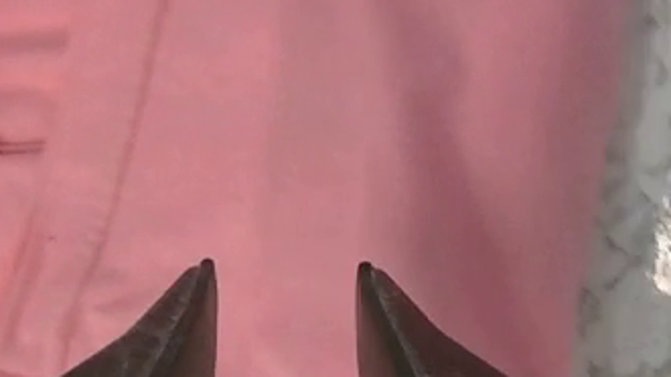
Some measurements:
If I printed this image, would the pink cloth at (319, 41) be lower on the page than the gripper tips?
No.
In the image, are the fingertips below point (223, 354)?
No.
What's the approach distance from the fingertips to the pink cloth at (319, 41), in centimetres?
8.6 cm ahead.
